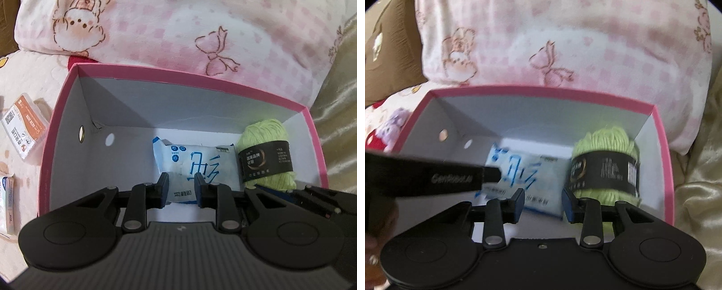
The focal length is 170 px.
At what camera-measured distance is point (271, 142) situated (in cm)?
18.7

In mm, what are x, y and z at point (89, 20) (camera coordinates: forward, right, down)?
(168, -131, -168)

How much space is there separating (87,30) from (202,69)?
0.18 m

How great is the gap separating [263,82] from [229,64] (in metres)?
0.06

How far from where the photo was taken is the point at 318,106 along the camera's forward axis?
1.455ft

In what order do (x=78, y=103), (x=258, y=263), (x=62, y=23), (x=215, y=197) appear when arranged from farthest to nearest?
(x=62, y=23)
(x=78, y=103)
(x=215, y=197)
(x=258, y=263)

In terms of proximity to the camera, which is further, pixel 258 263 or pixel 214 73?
pixel 214 73

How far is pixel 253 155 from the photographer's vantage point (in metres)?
0.20

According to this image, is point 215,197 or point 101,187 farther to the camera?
point 101,187

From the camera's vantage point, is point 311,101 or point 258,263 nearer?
point 258,263

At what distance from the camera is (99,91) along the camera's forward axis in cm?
13.7

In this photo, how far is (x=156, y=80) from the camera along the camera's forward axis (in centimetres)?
13.5

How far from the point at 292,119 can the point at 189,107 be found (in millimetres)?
164

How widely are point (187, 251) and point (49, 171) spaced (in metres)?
0.09

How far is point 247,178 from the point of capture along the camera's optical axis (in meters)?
0.20

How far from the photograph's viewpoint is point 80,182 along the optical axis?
5.66 inches

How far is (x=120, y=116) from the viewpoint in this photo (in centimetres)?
18.5

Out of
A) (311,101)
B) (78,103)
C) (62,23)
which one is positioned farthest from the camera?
(311,101)

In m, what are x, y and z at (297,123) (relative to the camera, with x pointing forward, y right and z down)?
(0.202, 0.174, -0.021)

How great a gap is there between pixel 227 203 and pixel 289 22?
255 mm

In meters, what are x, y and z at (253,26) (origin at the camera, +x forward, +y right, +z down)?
(0.177, 0.101, -0.152)

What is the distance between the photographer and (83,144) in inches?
6.24

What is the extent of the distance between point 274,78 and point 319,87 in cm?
15.2
